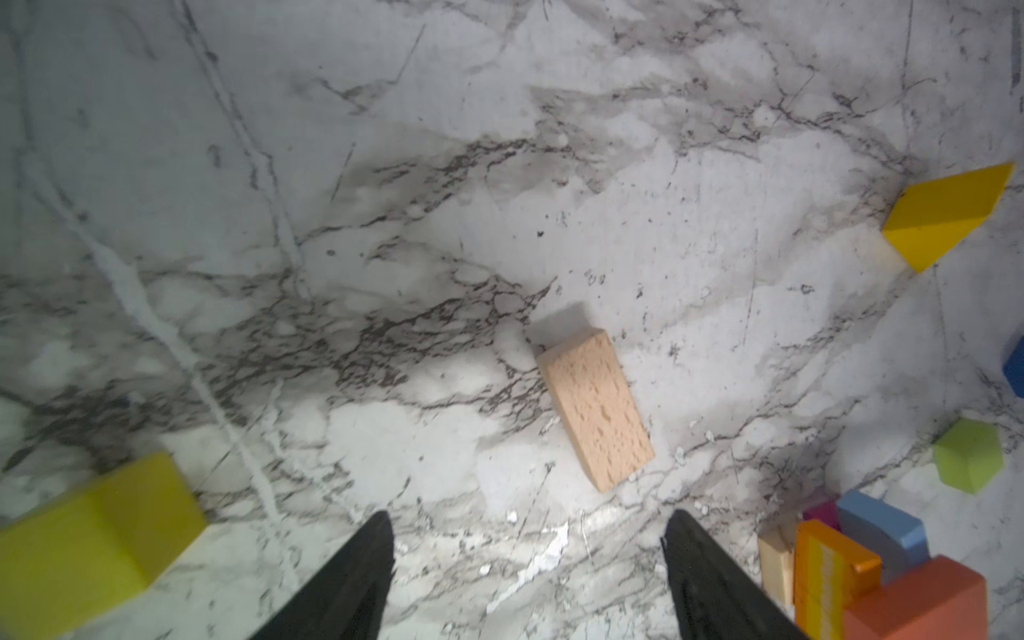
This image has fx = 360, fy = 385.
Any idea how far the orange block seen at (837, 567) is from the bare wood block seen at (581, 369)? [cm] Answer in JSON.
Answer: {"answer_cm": 14.7}
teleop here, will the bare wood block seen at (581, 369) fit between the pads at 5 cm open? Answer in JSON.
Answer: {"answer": true}
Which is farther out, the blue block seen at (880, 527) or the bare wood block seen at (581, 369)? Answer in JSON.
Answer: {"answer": "blue block"}
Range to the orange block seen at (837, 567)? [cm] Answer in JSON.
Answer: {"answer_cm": 16.1}
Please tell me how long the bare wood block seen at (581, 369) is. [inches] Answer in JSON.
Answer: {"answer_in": 2.4}
